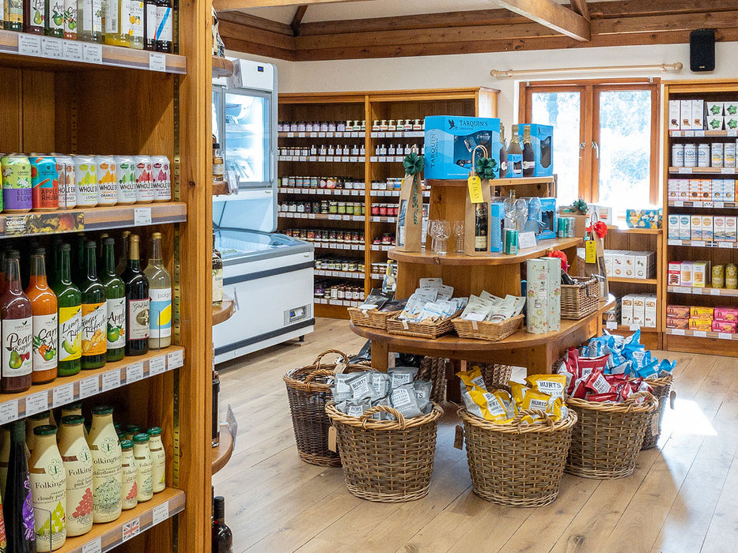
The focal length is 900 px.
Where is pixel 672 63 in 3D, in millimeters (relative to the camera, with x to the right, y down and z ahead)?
(2435, -1709, 7262)

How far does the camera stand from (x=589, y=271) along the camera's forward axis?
16.6ft

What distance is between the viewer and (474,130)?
13.9 ft

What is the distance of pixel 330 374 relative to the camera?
449cm

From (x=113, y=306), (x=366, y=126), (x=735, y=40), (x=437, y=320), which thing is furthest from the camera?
(x=366, y=126)

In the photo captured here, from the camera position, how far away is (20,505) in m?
2.15

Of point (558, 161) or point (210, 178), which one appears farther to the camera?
point (558, 161)

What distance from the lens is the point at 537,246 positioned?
4513 mm

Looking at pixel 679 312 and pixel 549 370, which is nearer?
pixel 549 370

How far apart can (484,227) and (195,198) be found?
6.49ft

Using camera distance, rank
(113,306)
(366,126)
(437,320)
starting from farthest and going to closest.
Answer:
(366,126)
(437,320)
(113,306)

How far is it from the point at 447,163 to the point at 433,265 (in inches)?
23.1

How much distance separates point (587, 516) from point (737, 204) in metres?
4.05

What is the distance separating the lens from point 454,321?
4.09 m

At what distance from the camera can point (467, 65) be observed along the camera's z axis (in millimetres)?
8100

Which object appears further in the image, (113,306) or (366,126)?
(366,126)

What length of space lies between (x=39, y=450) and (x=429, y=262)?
2.32 m

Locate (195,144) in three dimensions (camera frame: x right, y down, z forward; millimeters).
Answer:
(-474, -363, 2472)

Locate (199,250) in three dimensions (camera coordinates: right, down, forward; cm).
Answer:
(-47, -7, 251)

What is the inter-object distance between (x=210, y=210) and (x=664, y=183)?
542 centimetres

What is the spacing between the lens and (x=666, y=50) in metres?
7.29

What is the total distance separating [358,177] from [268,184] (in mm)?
1771

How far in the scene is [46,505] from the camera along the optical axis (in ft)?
7.20
